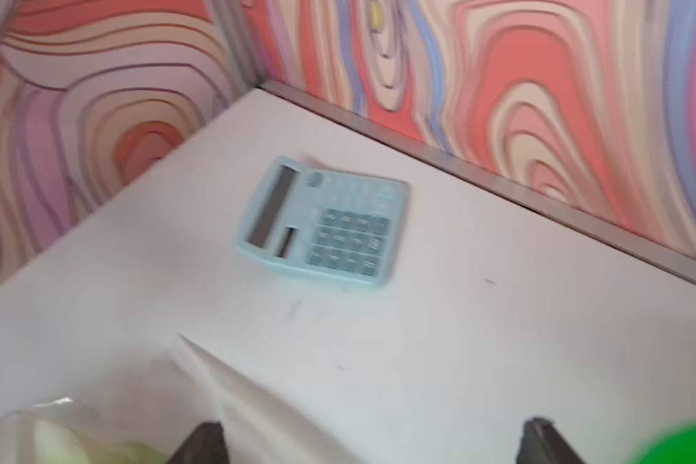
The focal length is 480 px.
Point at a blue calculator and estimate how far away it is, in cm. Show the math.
Position in the image: (322, 221)
Endpoints: (249, 207), (397, 238)
Size in pixels = √((397 − 249)² + (238 − 207)²) = 151 px
Actual size ≈ 14.8 cm
Distance = focal length × actual size ÷ size in pixels = 480 × 14.8 ÷ 151 = 47.0 cm
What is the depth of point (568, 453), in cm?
7.9
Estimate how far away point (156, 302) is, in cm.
46.8
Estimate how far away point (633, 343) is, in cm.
35.8
